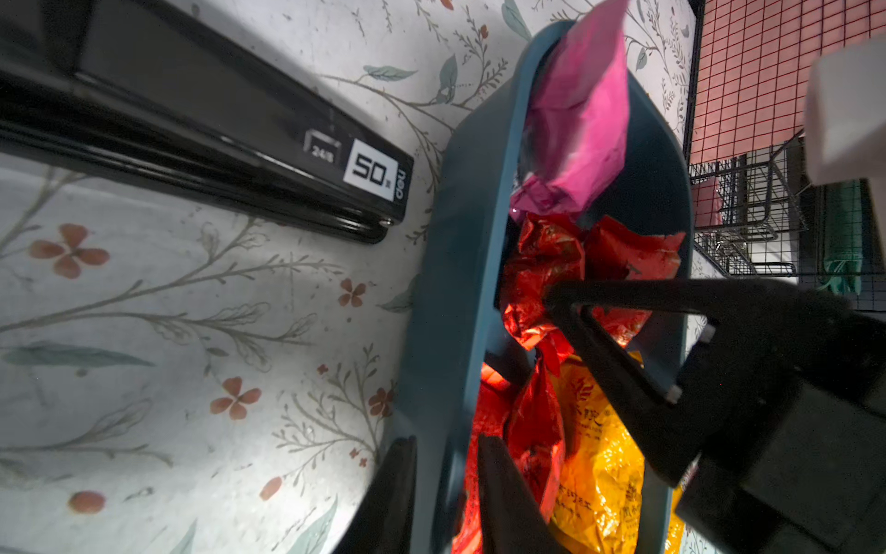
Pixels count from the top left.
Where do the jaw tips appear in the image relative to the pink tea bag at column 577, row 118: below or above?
Below
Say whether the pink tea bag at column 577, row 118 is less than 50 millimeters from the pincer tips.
No
